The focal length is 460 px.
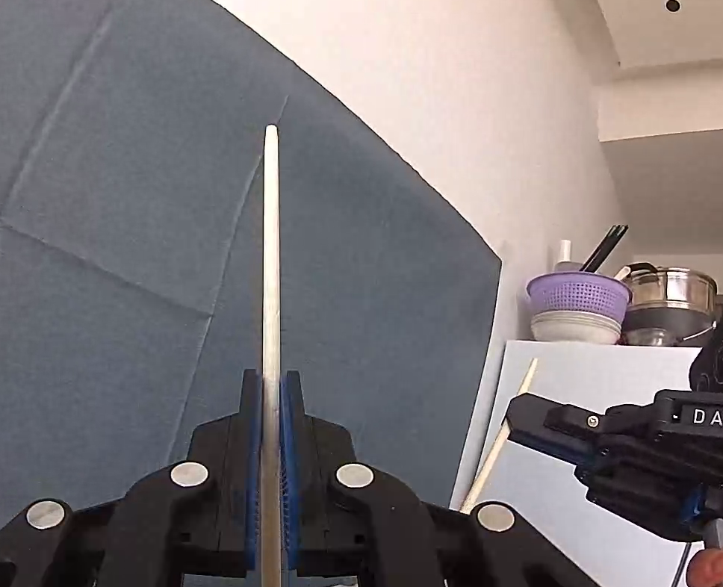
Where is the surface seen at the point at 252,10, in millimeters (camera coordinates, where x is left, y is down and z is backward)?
(107, -312, -428)

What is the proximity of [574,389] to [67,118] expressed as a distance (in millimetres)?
875

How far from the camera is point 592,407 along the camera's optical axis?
76.3cm

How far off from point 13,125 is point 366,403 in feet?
1.622

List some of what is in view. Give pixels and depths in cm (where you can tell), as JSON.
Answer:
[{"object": "white fridge", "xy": [552, 522], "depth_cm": 72.1}, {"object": "pale wooden chopstick", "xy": [270, 308]}]

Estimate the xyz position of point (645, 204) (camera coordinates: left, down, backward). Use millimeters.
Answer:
(-1709, -483, -2311)

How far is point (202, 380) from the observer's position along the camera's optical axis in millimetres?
393

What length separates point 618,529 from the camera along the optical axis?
0.642 m

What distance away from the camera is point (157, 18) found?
34.3 centimetres

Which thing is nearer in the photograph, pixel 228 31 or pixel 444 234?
pixel 228 31

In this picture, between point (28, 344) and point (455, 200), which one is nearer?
point (28, 344)

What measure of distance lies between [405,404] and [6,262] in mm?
533

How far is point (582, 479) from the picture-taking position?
7.80 inches

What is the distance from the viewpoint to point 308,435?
0.093 meters

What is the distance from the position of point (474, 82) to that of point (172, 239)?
0.710 meters

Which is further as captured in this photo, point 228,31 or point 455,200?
point 455,200

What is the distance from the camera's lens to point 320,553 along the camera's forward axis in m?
0.069

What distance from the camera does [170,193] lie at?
36.7cm
